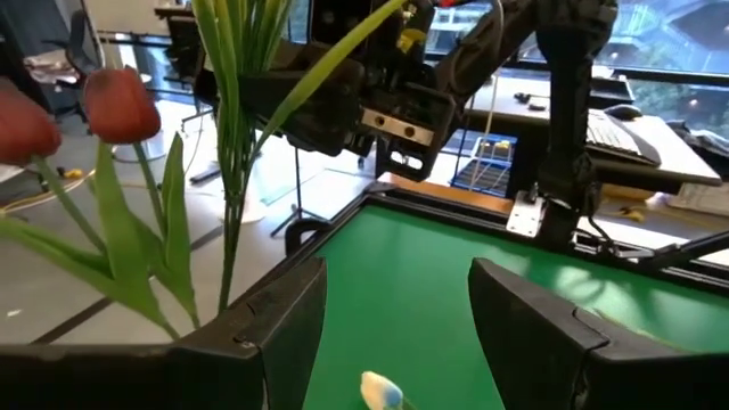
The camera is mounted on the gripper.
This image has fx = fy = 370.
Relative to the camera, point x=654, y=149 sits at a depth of 36.5 inches.
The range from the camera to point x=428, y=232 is 26.5 inches.
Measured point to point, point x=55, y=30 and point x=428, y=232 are 165.4 inches apart.
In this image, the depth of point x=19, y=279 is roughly 68.1 inches.
